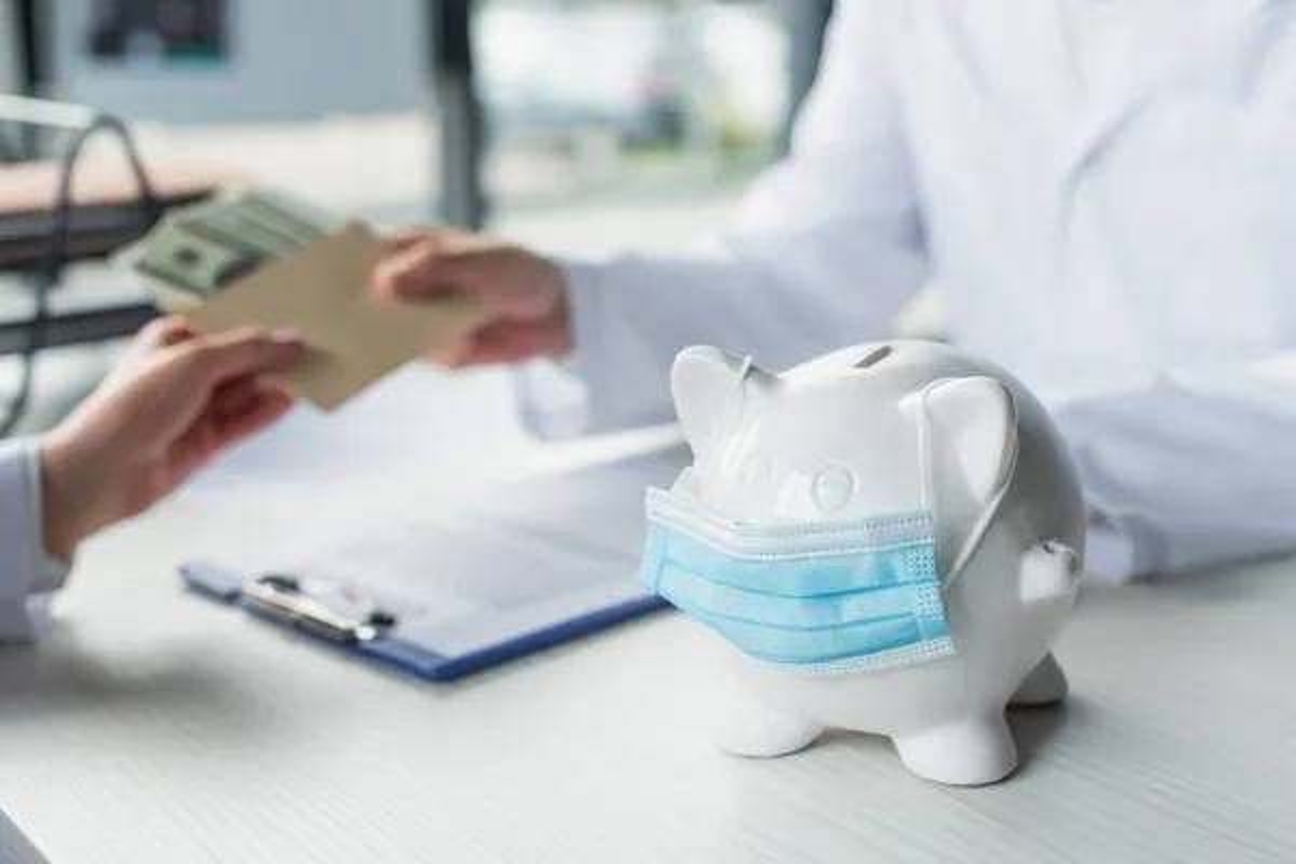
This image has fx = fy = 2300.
Prompt: From this photo, how wide is the blue medical mask located at (808, 582)? (Unit: centimetres) Tell me briefly.
Response: Around 14.4 centimeters, I'd say.

Prompt: Can you tell whether the piggy bank located at (873, 549) is broader than 10 centimeters?
Response: Yes

Prompt: What depth does the camera see the blue clipboard located at (469, 562) at? (Unit: centimetres) Tell me briefly.
Response: Close to 140.2 centimeters.

